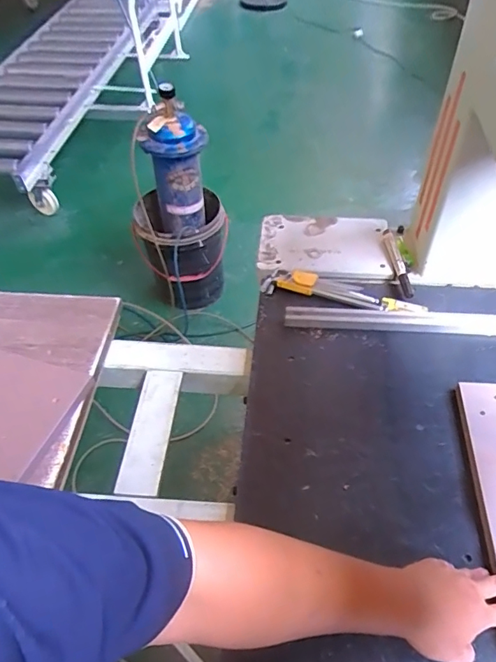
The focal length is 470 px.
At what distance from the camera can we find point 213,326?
1.92 metres

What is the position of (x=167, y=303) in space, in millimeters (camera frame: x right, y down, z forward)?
(-324, -92, 1979)

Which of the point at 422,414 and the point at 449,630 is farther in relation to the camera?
the point at 422,414

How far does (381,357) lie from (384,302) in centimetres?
11.4

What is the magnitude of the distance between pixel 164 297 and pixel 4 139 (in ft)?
3.63

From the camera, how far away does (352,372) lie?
715 mm

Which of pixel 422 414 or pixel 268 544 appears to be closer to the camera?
pixel 268 544

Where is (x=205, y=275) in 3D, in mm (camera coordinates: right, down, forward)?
(-156, -193, 1861)

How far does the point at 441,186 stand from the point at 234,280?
146.2 cm

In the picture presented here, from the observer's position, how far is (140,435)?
0.68 m

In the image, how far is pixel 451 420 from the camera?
0.64 meters

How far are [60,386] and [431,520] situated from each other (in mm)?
540

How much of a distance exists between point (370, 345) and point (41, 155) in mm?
2038

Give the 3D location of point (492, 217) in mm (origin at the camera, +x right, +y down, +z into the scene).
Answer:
(388, -171, 750)

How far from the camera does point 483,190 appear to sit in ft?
2.34

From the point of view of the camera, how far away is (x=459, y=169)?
2.345ft

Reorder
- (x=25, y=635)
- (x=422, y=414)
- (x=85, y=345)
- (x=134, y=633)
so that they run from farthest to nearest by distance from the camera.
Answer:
(x=85, y=345)
(x=422, y=414)
(x=134, y=633)
(x=25, y=635)

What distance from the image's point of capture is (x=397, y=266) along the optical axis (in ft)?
2.80

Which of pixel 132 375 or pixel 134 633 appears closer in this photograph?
pixel 134 633

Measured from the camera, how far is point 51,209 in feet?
7.99

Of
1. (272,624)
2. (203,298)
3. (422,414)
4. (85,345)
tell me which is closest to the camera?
(272,624)

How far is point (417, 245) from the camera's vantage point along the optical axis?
34.69 inches

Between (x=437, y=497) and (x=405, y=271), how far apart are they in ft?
1.39
